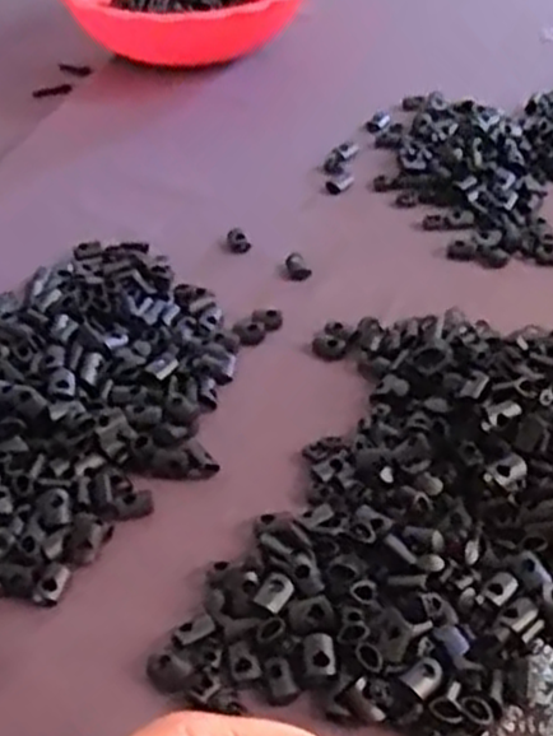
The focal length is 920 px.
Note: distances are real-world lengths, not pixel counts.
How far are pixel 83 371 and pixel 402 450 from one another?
0.191 metres

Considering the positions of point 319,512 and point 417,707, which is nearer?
point 417,707

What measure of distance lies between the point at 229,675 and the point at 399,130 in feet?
1.690

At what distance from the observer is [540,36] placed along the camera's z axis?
937mm

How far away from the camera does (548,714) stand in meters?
0.389

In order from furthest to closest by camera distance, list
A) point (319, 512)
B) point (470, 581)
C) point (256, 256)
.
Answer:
point (256, 256)
point (319, 512)
point (470, 581)

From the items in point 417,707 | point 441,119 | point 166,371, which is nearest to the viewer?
point 417,707

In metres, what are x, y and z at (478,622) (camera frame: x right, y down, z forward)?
(0.096, 0.120, 0.426)

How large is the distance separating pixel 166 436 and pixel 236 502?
0.059m

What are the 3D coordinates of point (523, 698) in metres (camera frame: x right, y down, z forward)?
(0.108, 0.145, 0.393)

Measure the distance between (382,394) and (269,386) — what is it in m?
0.069

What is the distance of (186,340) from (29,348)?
9.4cm

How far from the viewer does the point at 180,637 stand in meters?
0.425

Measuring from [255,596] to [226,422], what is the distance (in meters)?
0.132

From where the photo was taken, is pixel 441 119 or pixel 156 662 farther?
pixel 441 119

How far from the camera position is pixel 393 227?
69.7 centimetres

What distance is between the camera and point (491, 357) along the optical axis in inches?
20.96

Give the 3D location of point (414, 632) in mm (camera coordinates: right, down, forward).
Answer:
(63, 121, 412)

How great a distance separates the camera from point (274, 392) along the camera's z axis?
0.552 metres

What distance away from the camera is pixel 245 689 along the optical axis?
1.348 ft

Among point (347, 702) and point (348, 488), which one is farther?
point (348, 488)

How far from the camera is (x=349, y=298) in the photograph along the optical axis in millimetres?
630

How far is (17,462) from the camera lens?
0.497 metres
